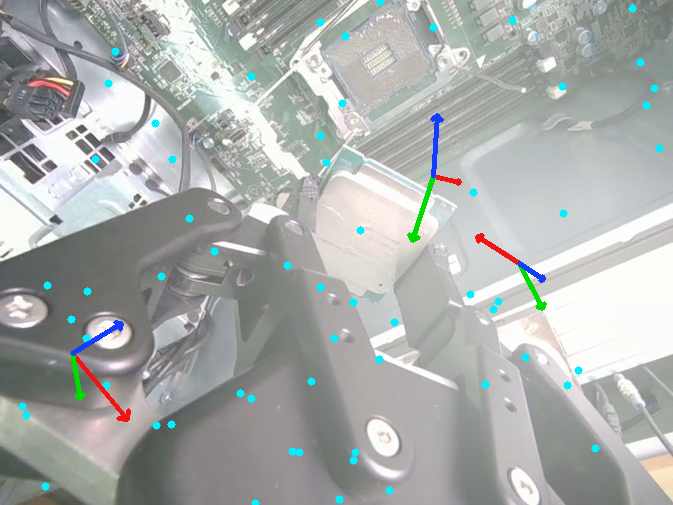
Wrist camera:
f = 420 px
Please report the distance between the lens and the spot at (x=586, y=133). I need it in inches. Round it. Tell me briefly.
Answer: Around 10 inches.
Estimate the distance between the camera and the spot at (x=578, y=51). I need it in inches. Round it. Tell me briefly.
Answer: About 10 inches.
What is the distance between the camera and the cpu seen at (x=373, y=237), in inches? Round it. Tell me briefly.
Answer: Approximately 6 inches.
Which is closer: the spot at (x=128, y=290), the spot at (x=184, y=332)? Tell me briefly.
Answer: Pretty sure it's the spot at (x=128, y=290).
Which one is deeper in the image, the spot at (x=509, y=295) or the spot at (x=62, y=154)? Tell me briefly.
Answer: Probably the spot at (x=62, y=154).
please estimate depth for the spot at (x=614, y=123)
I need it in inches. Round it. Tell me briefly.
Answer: Somewhere near 10 inches.
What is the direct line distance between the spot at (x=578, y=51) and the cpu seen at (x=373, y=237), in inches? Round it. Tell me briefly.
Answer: About 9 inches apart.
